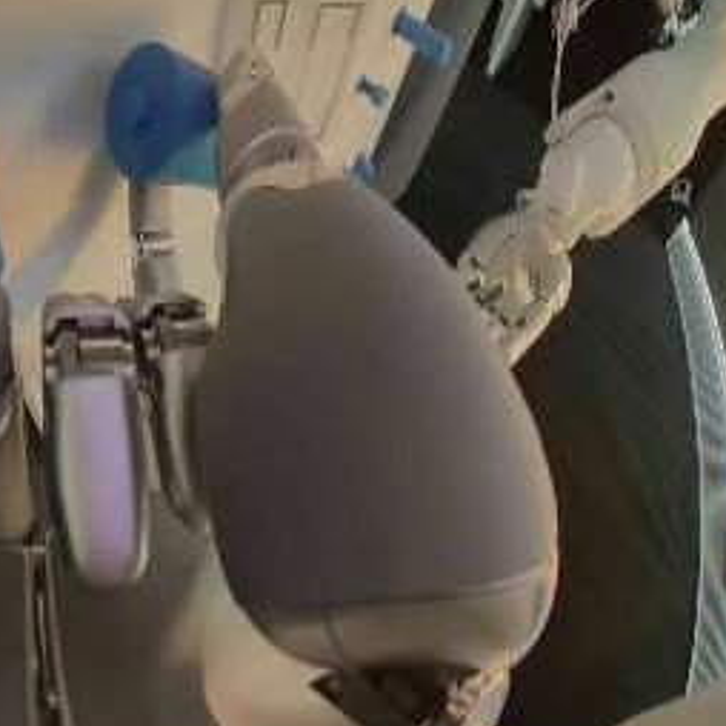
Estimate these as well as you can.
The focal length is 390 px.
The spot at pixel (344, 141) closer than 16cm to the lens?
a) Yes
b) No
b
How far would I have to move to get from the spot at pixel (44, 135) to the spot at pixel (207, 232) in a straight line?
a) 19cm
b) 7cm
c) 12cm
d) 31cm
c
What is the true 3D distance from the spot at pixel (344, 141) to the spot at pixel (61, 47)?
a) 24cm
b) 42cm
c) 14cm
a
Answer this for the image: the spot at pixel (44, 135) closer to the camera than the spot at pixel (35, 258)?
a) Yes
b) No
a
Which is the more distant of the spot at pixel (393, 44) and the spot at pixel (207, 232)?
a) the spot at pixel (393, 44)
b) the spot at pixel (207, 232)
a
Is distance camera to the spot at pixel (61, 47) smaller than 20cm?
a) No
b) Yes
b
